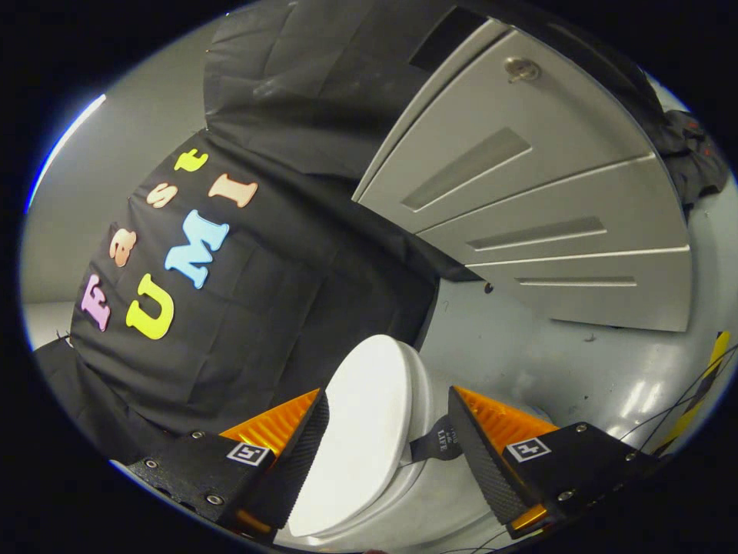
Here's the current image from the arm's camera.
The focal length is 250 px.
Prompt: distance from camera to the glossy grey floor located at (585, 370)?
Response: approx. 34.4 cm

Prompt: how far away is the spot at pixel (419, 270) from the camera in this shot
Response: approx. 118.5 cm

Prompt: Which lies at a shorter distance from the camera: the spot at pixel (204, 345) or the spot at pixel (510, 384)?
Response: the spot at pixel (510, 384)

Prompt: Q: distance between the glossy grey floor located at (585, 370) and the spot at pixel (357, 307)?
Response: approx. 88.4 cm

